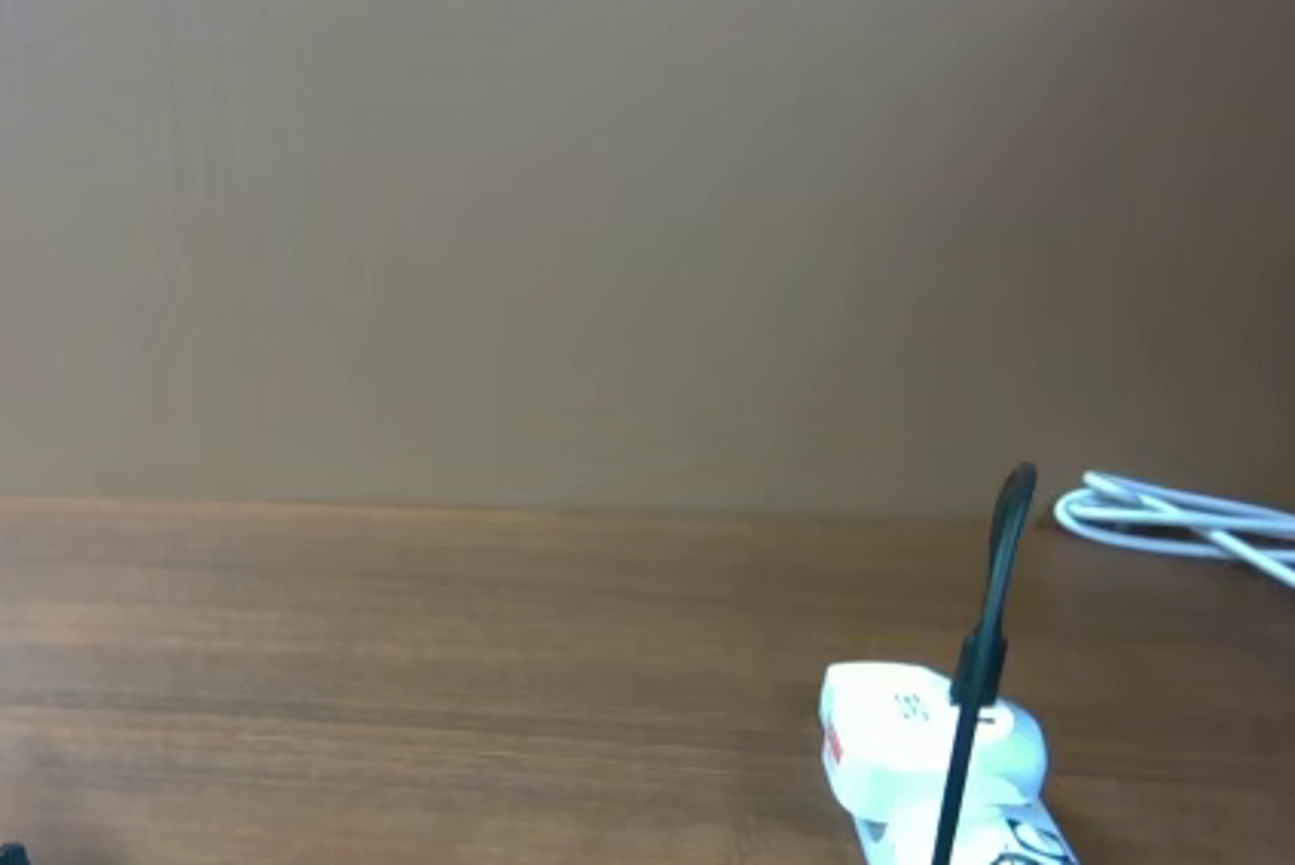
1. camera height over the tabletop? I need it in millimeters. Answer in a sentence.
It's 257 millimetres up.
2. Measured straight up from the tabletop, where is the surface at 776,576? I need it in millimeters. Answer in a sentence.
It's 0 millimetres up.
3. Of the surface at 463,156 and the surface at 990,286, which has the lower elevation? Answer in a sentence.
It's the surface at 990,286.
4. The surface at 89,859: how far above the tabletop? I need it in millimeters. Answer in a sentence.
Its height is 0 millimetres.
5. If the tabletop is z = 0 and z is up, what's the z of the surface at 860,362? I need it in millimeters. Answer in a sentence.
Its height is 101 millimetres.
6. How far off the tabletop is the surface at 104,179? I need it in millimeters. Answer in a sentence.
It's 198 millimetres up.
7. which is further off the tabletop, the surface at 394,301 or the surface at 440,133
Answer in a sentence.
The surface at 440,133 is higher.
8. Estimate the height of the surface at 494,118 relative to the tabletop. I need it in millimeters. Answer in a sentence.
Its height is 233 millimetres.
